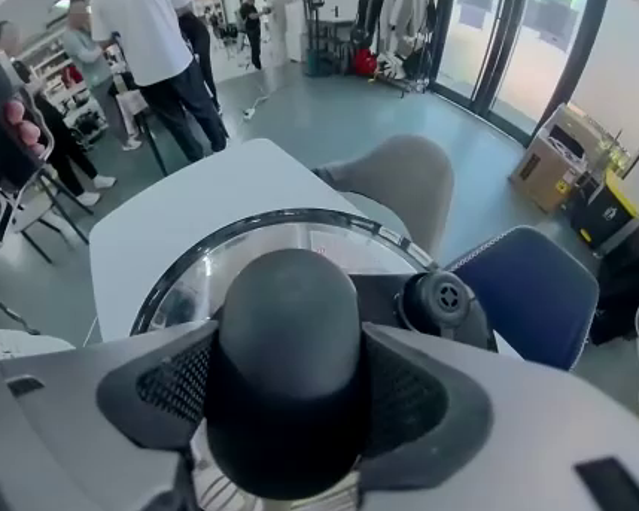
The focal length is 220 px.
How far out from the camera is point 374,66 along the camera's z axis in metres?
2.94

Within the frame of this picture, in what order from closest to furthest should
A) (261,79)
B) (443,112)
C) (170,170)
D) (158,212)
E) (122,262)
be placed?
(122,262) → (158,212) → (170,170) → (443,112) → (261,79)

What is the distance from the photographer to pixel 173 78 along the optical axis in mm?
1079

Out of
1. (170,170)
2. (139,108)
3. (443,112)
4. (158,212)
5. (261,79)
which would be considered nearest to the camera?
(158,212)

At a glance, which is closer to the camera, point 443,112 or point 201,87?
point 201,87

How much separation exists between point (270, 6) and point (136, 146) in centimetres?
422.2

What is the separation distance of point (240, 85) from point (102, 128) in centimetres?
259.9

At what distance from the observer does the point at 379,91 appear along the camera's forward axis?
2867 millimetres

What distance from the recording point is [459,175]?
1.99m

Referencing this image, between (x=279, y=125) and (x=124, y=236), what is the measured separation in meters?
2.35

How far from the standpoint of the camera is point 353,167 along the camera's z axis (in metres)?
0.83

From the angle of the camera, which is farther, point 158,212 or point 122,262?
point 158,212

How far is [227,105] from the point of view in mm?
2650

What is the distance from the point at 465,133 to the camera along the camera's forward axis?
7.744 feet

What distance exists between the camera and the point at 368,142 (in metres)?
2.19

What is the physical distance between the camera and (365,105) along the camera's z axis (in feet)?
8.63

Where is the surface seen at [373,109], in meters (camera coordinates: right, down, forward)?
(0.755, -1.874, 2.569)

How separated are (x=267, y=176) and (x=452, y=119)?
3.13 m

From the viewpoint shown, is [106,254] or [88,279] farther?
[88,279]

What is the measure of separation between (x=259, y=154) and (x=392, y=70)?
3.51 m

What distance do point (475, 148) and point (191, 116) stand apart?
10.032 ft

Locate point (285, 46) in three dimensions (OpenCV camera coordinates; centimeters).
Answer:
(-64.9, -467.3, 375.4)

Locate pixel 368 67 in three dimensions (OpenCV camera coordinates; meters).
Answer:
(0.933, -3.095, 3.011)
